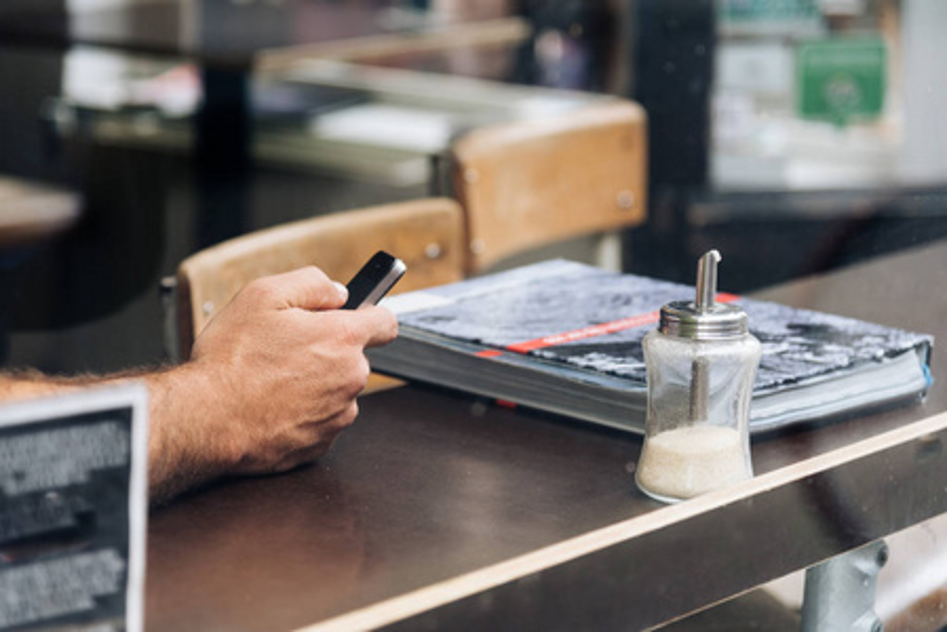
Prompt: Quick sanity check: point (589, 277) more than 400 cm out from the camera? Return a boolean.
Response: false

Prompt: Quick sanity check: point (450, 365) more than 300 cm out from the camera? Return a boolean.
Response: false

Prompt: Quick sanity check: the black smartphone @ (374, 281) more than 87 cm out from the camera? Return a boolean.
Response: true

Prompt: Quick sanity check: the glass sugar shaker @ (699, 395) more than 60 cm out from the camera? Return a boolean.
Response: true

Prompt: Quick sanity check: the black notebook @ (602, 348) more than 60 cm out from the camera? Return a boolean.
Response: true

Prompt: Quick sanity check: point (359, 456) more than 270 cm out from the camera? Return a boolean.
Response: false

